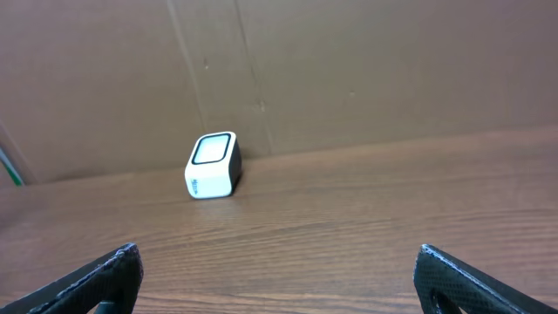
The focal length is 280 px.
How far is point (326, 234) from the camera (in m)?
0.386
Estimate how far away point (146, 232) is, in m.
0.482
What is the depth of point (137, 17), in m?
0.599
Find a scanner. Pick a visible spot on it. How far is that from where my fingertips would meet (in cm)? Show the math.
Where the fingertips would meet: at (275, 259), depth ~ 9.5 cm
Scanner: at (214, 166), depth ~ 52.6 cm
Ahead = object depth - fingertip depth = 52.6 - 9.5 = 43.1 cm
Right of the fingertips ~ -11.5 cm
Down from the fingertips ~ -1.5 cm
Straight-line distance = sqrt(ahead**2 + right**2 + down**2) = sqrt(43.1**2 + (-11.5)**2 + (-1.5)**2) = 44.6 cm
